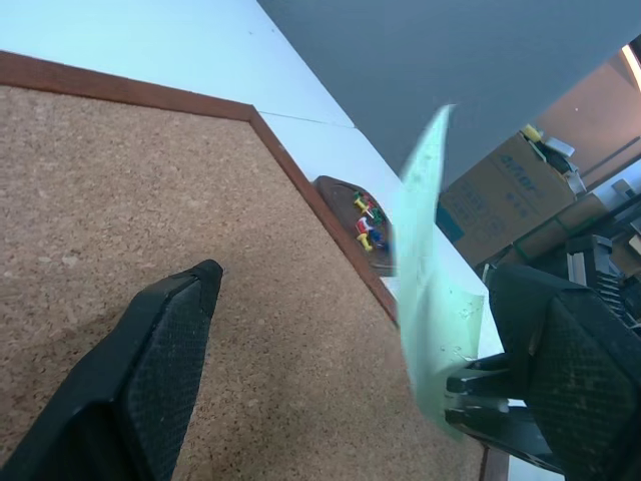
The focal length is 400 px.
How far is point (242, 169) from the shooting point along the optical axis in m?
0.232

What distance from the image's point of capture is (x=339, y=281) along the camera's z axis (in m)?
0.233

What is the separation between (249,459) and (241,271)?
78 mm

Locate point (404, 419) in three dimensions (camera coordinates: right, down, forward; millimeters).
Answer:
(42, 88, 196)

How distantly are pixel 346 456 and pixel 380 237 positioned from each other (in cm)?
19.0

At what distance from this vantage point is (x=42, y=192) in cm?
13.1

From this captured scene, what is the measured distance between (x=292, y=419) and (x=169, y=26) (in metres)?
0.279

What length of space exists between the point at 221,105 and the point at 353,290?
147 millimetres

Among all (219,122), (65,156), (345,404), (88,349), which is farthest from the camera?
(219,122)

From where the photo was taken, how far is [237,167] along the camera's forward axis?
0.752ft

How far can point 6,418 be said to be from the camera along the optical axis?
90mm

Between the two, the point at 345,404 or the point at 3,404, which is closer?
the point at 3,404

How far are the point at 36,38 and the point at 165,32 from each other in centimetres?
11.3

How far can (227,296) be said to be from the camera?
0.163 meters

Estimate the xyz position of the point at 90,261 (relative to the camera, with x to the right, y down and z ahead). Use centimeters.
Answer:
(-7.6, 0.5, 12.9)

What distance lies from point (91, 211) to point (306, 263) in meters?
0.111

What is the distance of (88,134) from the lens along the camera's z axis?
162mm

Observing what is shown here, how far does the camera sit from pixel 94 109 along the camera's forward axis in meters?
0.173

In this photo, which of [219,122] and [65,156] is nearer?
[65,156]

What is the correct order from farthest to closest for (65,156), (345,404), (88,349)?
(345,404), (65,156), (88,349)

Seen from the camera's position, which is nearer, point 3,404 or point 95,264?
point 3,404

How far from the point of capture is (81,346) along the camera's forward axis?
11.1cm

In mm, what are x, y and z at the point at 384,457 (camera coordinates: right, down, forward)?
(27, 93, 170)
